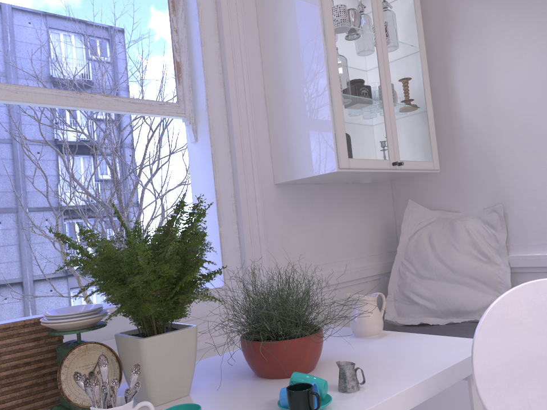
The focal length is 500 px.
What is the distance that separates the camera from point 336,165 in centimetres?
207

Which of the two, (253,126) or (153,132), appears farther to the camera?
(153,132)

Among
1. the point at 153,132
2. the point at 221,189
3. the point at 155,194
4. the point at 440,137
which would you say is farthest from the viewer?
the point at 153,132

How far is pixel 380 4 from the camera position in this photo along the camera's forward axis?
7.84ft

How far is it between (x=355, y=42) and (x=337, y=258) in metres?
1.06

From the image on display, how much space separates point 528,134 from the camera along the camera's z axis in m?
2.40

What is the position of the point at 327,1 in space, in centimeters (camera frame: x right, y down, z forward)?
(23, -86, 212)

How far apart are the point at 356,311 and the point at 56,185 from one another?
407cm

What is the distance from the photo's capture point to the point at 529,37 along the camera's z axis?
2381 mm

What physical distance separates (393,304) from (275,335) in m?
1.43

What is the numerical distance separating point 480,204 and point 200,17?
166 cm

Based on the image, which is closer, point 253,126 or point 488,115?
point 253,126

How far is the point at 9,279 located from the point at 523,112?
4358mm

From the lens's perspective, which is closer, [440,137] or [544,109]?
[544,109]

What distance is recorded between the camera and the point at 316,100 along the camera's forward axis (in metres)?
2.13

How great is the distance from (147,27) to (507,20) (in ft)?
5.62

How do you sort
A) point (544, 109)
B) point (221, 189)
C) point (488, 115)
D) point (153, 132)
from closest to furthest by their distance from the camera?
point (221, 189)
point (544, 109)
point (488, 115)
point (153, 132)

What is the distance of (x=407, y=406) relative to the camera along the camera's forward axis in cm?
116

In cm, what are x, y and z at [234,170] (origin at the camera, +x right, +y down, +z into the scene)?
(-17, -15, 222)

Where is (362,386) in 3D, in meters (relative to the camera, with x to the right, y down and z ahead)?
(0.22, 0.44, 1.22)

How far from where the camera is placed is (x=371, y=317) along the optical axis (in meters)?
1.71

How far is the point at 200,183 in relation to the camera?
2.23 metres

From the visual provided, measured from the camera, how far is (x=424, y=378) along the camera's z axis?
4.05 feet
